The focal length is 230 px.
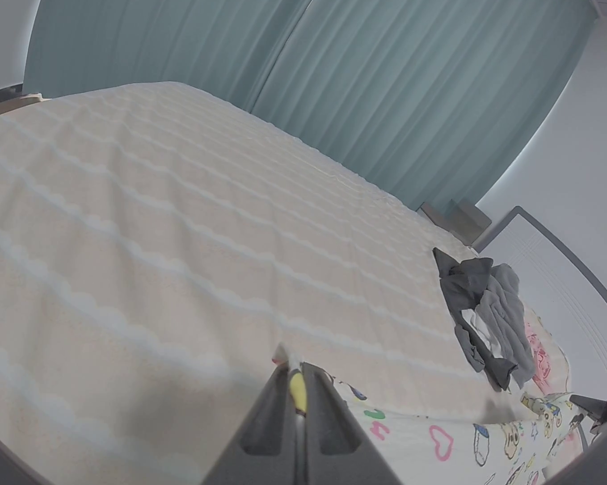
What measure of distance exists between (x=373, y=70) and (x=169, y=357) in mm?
1382

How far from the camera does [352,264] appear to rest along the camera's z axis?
1.311 feet

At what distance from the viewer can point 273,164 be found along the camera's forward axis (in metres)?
0.578

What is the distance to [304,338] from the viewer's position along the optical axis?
0.230 metres

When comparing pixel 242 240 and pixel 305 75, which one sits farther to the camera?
pixel 305 75

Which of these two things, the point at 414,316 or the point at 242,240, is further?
the point at 414,316

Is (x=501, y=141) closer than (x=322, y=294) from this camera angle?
No

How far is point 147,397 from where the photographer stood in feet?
0.388

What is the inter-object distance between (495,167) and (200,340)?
79.56 inches

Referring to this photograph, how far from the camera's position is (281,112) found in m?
1.126

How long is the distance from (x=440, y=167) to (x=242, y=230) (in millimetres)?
1524

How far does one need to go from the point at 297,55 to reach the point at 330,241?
3.503 ft

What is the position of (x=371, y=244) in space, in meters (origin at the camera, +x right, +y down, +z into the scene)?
(0.155, 0.003, 0.517)

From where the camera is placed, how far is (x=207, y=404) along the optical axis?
13.7 cm

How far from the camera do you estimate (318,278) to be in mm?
319

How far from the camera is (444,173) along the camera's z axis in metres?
1.393

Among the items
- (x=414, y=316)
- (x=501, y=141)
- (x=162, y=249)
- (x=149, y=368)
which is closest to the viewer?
(x=149, y=368)

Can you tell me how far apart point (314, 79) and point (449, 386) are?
1.299 m

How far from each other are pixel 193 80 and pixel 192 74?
31mm

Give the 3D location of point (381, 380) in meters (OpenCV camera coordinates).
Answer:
(0.090, 0.158, 0.235)

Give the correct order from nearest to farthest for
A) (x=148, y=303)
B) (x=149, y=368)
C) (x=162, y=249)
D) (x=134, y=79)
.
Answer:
(x=149, y=368), (x=148, y=303), (x=162, y=249), (x=134, y=79)

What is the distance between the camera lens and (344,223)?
0.519 meters

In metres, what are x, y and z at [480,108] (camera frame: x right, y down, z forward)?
(1.113, -0.842, 1.115)
